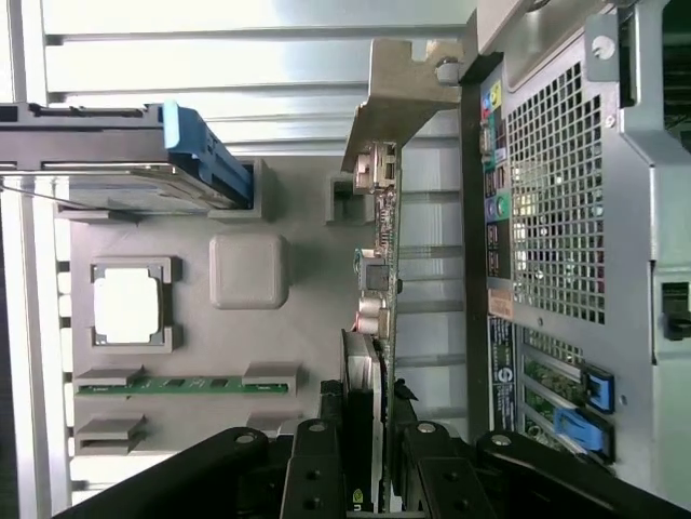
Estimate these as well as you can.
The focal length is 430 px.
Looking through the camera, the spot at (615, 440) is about 6.4 in away.
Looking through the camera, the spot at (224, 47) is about 11.9 in away.
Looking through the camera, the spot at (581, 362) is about 7.2 in away.
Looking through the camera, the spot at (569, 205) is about 7.5 in away.
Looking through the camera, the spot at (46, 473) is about 12.1 in away.
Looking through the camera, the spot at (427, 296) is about 12.2 in away.
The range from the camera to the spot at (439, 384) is 12.2 in.
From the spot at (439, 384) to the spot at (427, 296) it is 2.6 in.
